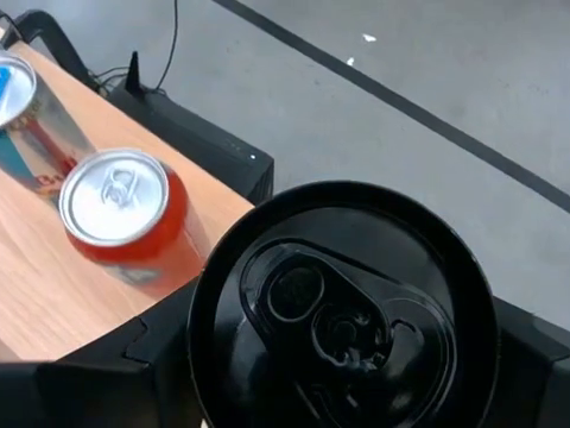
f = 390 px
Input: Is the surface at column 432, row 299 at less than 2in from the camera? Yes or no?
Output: No
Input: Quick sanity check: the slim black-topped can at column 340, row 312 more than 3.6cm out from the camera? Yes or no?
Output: Yes
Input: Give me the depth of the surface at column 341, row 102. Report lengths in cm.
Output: The distance from the camera to the surface at column 341, row 102 is 166.2cm.
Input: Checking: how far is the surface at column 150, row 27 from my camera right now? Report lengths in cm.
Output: The surface at column 150, row 27 has a depth from the camera of 178.1cm.
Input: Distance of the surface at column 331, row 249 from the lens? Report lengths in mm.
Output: The surface at column 331, row 249 lies at roughly 78mm from the camera.
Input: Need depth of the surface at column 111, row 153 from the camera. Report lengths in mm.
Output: From the lens, the surface at column 111, row 153 is about 209mm away.
